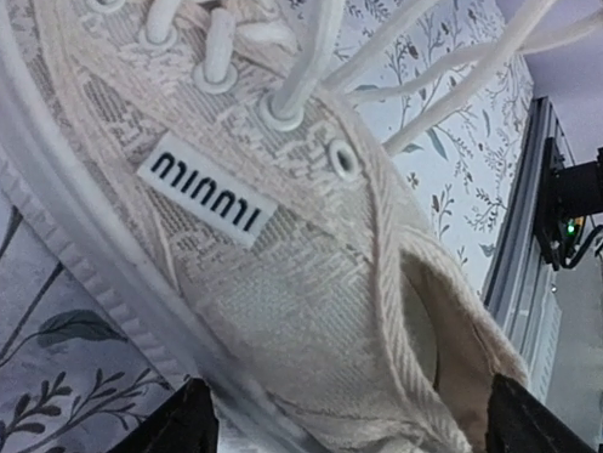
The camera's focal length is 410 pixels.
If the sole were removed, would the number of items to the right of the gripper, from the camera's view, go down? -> No.
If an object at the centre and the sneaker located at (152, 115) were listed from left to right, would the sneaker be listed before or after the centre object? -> Before.
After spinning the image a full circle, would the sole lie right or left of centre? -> Left.
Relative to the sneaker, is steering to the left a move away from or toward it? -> Toward.
